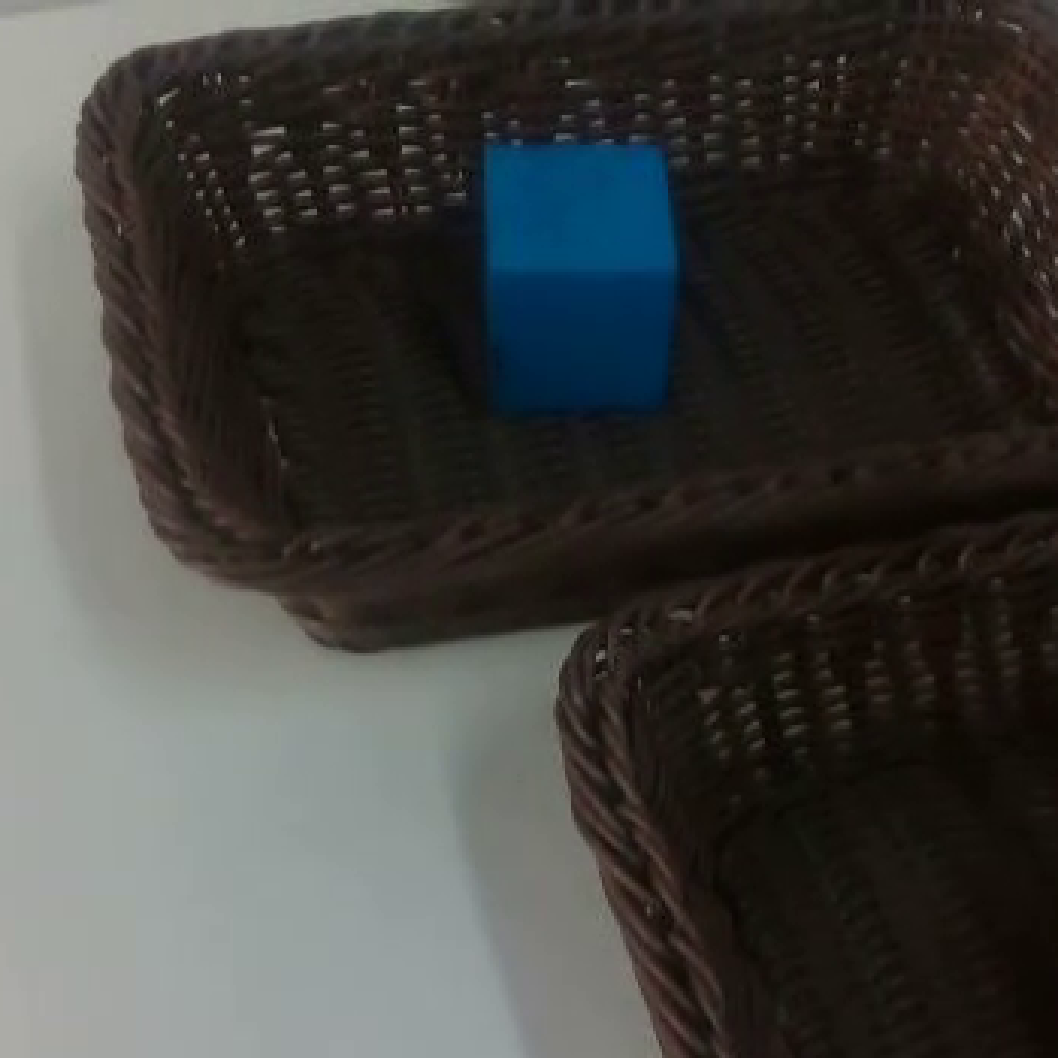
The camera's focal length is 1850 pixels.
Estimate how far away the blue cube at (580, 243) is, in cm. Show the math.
True span ≈ 6.9 cm
Edge pixels: (580, 146), (580, 409)
Span in pixels = 409 - 146 = 263 px
Distance = focal length * true span / span in pixels = 1850 * 6.9 / 263 = 48.5 cm
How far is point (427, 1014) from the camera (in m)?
0.439
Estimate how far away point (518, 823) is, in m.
0.468
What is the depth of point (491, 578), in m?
0.438
